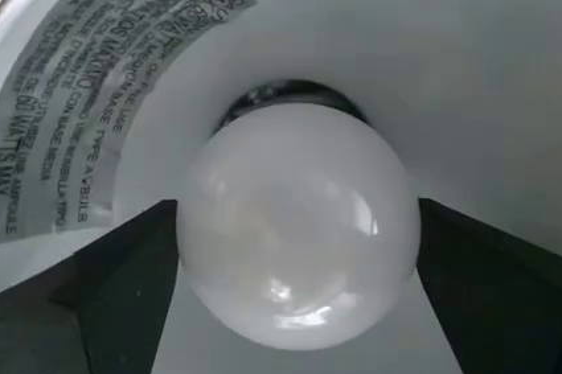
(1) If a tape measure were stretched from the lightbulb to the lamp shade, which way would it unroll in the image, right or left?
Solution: left
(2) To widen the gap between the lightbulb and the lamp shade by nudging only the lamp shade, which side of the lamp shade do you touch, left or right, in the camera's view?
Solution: right
